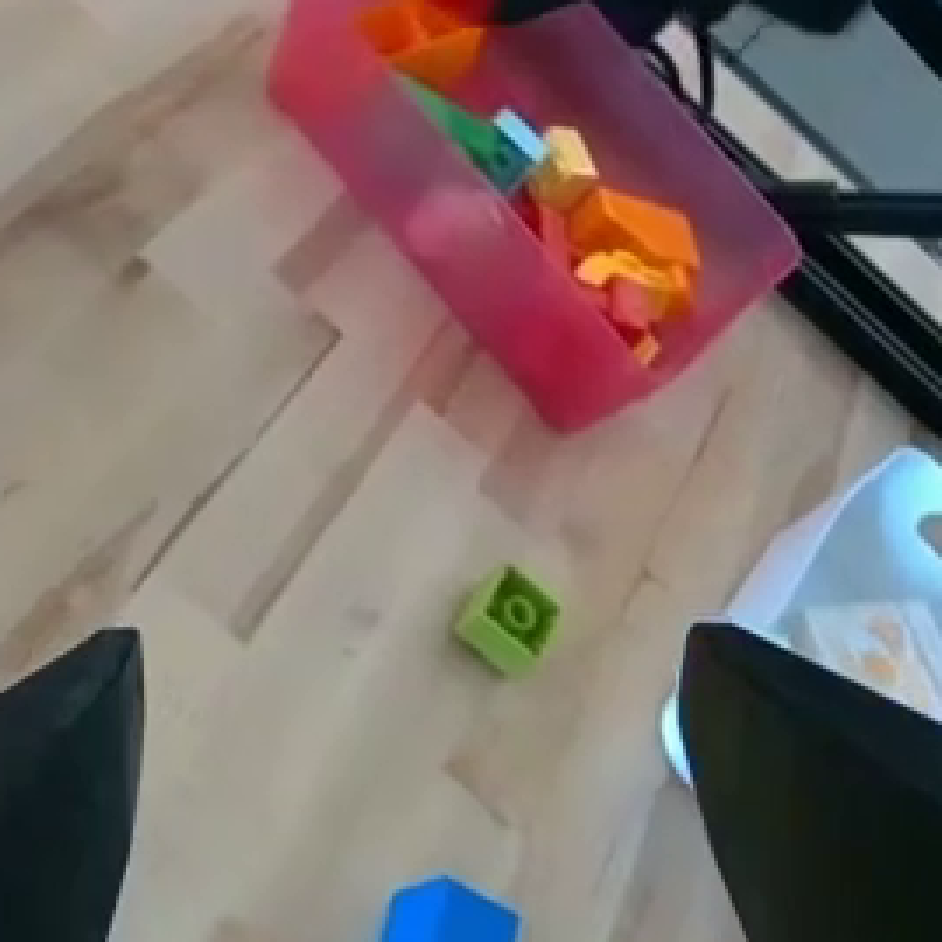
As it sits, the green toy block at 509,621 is 2.2 cm tall.
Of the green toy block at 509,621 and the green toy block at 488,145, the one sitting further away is the green toy block at 488,145.
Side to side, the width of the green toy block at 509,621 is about 3.8 cm.
